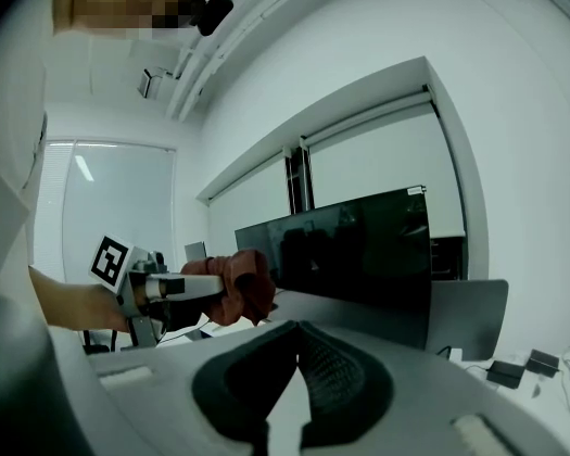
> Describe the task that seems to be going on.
Someone seems to be using hand-held grippers to handle a reddish-brown cloth, perhaps to wipe the large screen.
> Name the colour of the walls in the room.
White
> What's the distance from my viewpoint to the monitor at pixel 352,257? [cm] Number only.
31.1
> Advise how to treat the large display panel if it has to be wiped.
Wipe gently, without pressing hard
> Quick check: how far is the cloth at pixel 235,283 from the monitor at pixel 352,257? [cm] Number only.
23.0
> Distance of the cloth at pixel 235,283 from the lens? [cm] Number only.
20.1
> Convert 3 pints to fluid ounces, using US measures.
48 fluid ounces
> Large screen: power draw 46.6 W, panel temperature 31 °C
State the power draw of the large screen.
46.6 W
